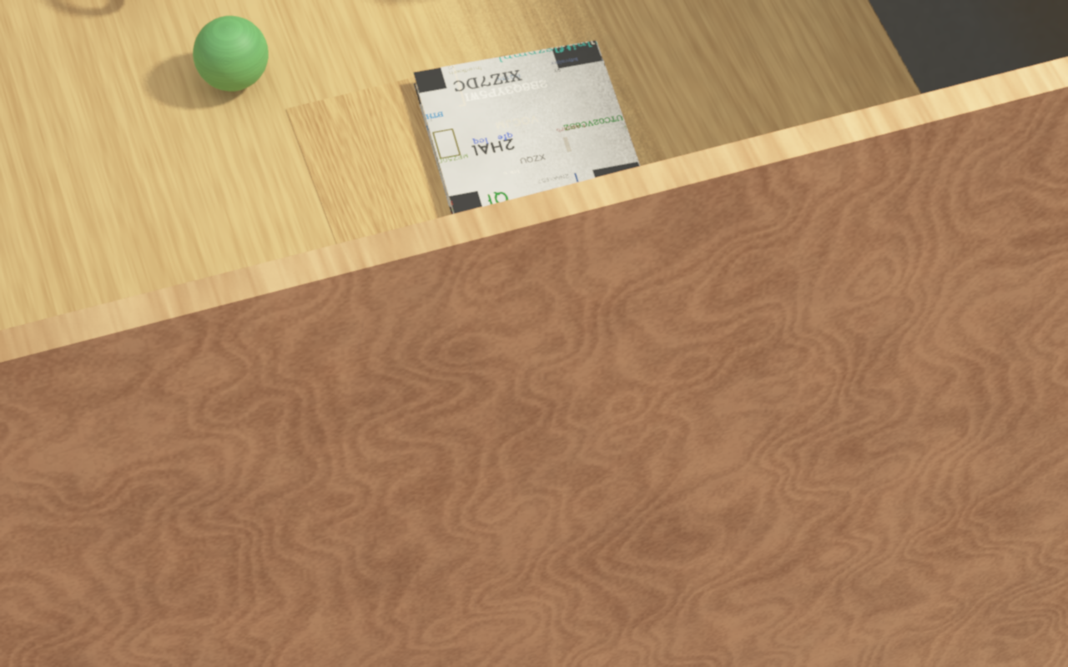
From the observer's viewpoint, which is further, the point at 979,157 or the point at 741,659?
the point at 741,659

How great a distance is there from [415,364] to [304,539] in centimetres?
16.1

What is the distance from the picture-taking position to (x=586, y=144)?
2.160 meters

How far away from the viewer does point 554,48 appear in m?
2.223

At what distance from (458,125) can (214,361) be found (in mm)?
806

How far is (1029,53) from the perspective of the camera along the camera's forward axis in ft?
7.127

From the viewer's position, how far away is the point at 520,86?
2.198m

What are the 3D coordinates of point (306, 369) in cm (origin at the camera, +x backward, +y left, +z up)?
(-142.7, 12.3, -2.0)

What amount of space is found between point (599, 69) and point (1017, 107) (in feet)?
2.595

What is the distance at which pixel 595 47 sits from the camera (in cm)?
222.5

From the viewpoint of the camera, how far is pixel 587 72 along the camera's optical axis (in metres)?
2.208

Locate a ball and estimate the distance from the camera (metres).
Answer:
[230,53], 2.165 metres

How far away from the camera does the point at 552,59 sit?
2.216 metres

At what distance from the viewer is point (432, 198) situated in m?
2.145

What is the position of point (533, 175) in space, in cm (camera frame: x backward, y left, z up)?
(-214.0, 0.0, 12.8)

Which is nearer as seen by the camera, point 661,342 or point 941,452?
point 661,342

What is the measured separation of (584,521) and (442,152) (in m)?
0.582
